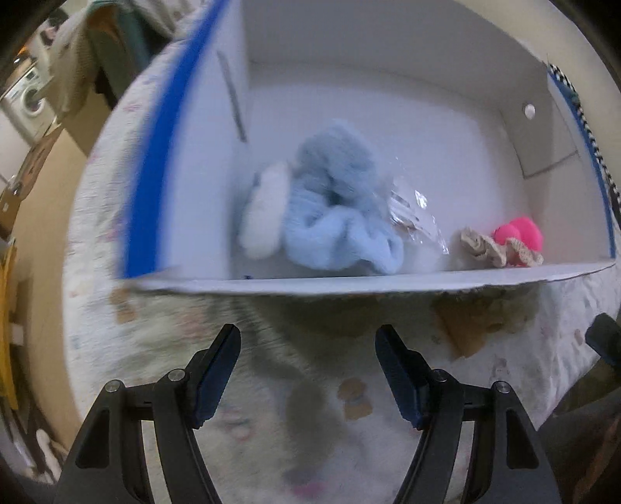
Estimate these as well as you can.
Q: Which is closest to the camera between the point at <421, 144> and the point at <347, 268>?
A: Closer: the point at <347, 268>
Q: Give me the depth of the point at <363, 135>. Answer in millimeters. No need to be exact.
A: 175 mm.
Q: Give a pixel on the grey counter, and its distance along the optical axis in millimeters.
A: I don't see the grey counter anywhere in the frame.
